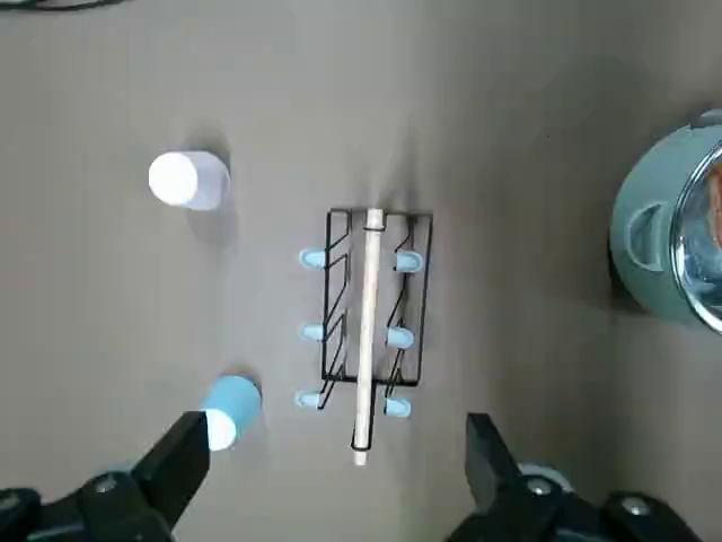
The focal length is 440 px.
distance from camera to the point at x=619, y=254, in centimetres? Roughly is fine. Depth: 51 centimetres.
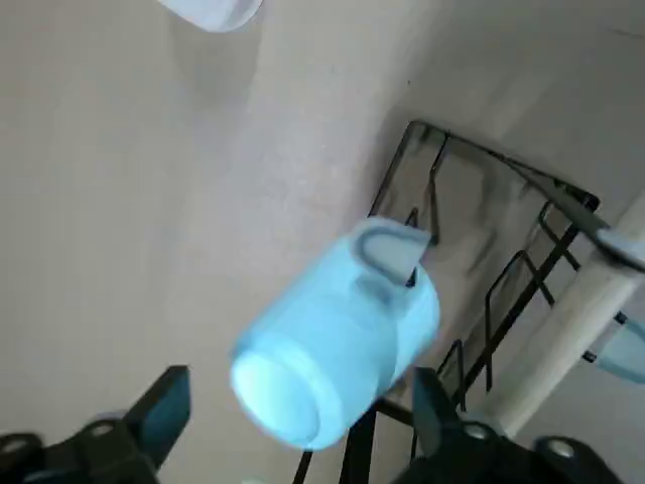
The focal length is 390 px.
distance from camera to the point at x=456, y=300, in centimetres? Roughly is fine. Depth: 30 centimetres.
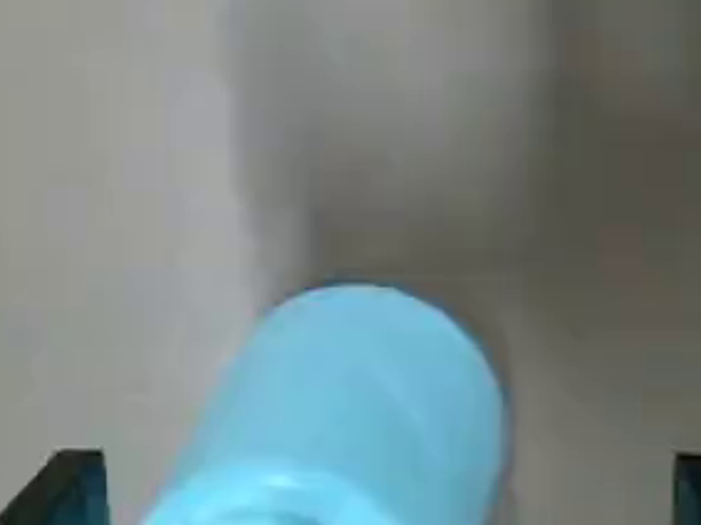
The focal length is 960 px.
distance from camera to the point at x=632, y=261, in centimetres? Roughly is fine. Depth: 23 centimetres.
